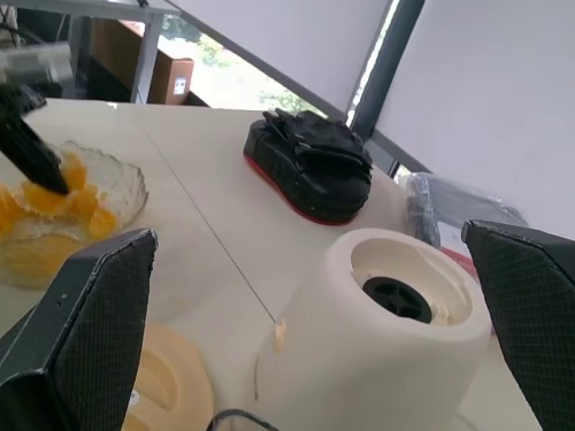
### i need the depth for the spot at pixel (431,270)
I'd say 29.7 cm.

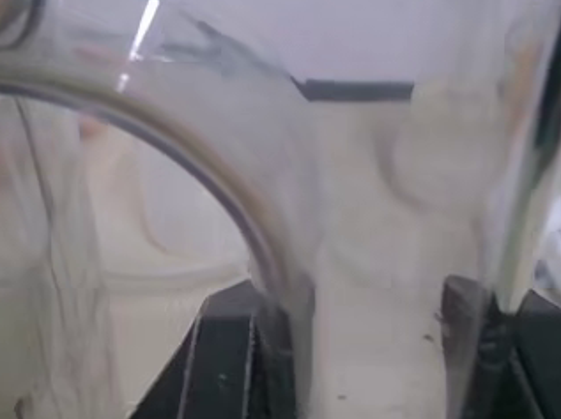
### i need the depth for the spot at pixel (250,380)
I'd say 6.8 cm.

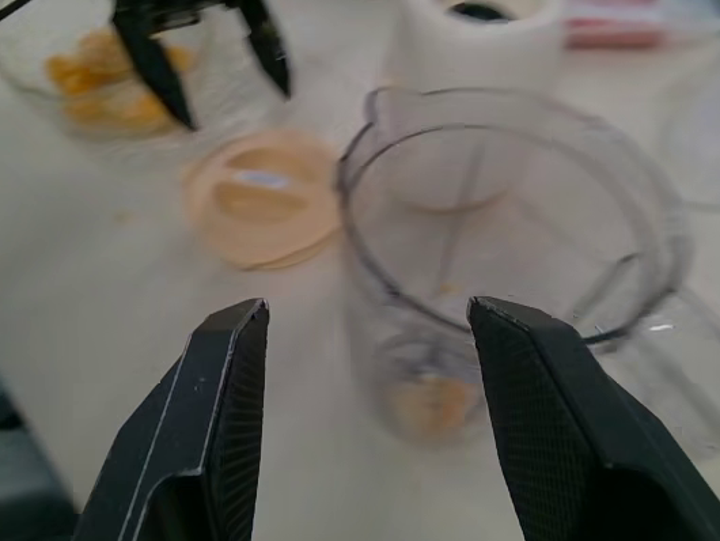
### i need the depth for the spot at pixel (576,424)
I'd say 6.3 cm.

